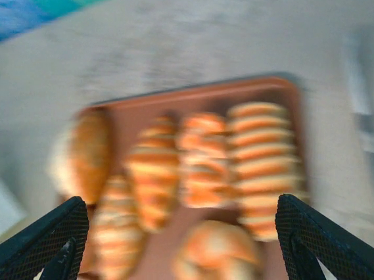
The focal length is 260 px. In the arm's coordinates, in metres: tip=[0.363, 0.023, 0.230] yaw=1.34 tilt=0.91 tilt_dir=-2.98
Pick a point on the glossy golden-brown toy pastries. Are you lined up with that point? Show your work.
Glossy golden-brown toy pastries: at (154, 175)
Going straight down, the gripper lands at: (267, 209)
Error right in the image ~ -0.129 m
Error up in the image ~ 0.041 m
Image right, in the arm's axes = (cos(yaw), sin(yaw)) = (cos(1.34), sin(1.34)) = (0.229, 0.973)
Image up, in the arm's axes = (-sin(yaw), cos(yaw)) = (-0.973, 0.229)
Move = error right * image right + error up * image up = -0.129 * (0.229, 0.973) + 0.041 * (-0.973, 0.229) = (-0.069, -0.116) m
New position = tip + move = (0.363, 0.023) + (-0.069, -0.116) = (0.294, -0.093) m
Distance to move = sqrt((-0.069)**2 + (-0.116)**2) = 0.135 m
Lined up (within 0.02 m)? 0.135 >= 0.02, so no
